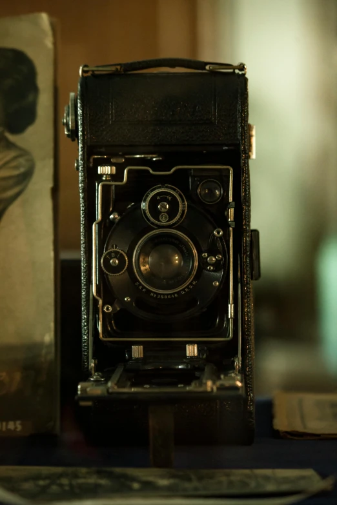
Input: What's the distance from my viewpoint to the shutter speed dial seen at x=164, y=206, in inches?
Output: Roughly 14.7 in.
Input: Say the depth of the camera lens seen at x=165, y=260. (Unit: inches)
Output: Roughly 14.7 in.
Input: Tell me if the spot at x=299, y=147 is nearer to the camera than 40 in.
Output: Yep.
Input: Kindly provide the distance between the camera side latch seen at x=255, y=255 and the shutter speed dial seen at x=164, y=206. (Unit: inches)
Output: Estimated: 1.8 in.
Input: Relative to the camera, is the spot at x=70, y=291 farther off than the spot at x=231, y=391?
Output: Yep.
